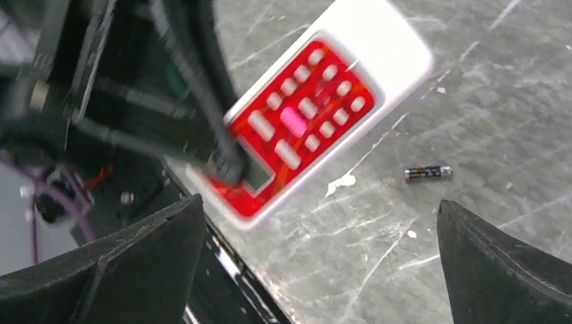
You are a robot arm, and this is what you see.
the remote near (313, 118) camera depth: 8 inches
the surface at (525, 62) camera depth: 15 inches
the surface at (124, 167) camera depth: 20 inches
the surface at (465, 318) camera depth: 4 inches
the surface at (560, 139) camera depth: 14 inches
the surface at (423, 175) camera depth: 15 inches
